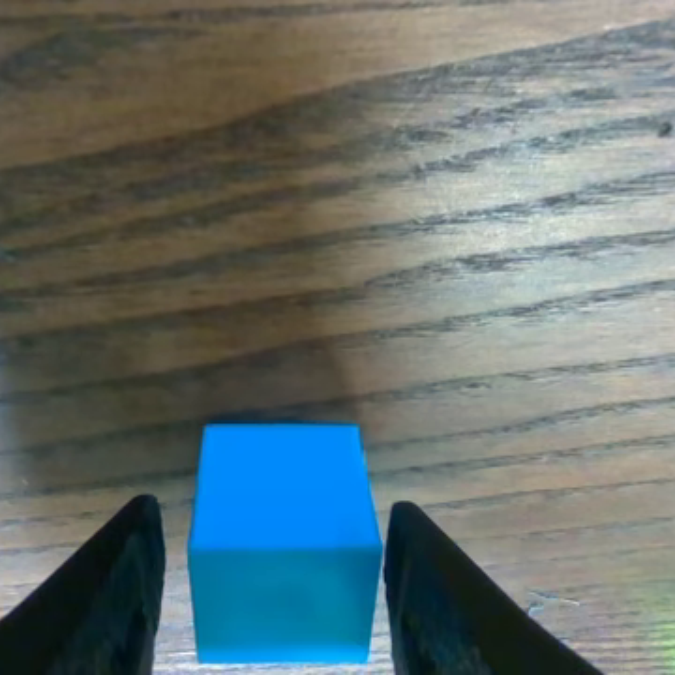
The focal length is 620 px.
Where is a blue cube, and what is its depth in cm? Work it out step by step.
Position in the image: (284, 527)
Opposite edges: (190, 543), (381, 543)
Span in the image = 381 − 190 = 191 px
True span ≈ 2.5 cm
Depth = focal length × true span ÷ span in the image = 620 × 2.5 ÷ 191 = 8.1 cm
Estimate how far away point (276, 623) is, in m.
0.082
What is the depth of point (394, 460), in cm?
10.6
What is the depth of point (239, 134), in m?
0.079
